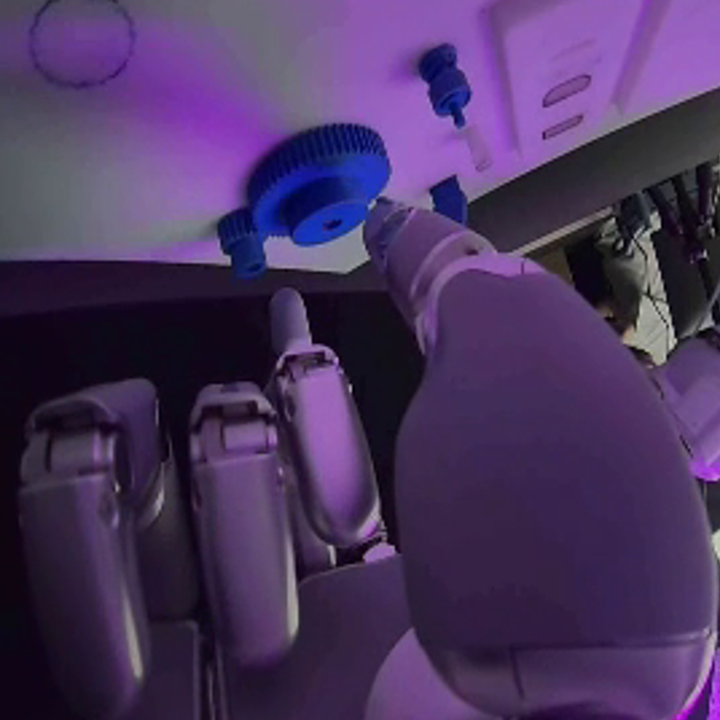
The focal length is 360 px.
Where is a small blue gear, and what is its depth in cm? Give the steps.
Position in the image: (315, 186)
Endpoints: (252, 208), (387, 163)
Span in the image = sqrt((387 - 252)^2 + (208 - 163)^2) = 142 px
Physical span: about 5.6 cm
Distance = focal length * physical span / span in the image = 360 * 5.6 / 142 = 14.2 cm
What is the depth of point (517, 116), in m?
0.151
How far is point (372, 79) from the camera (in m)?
0.110
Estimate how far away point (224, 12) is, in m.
0.065
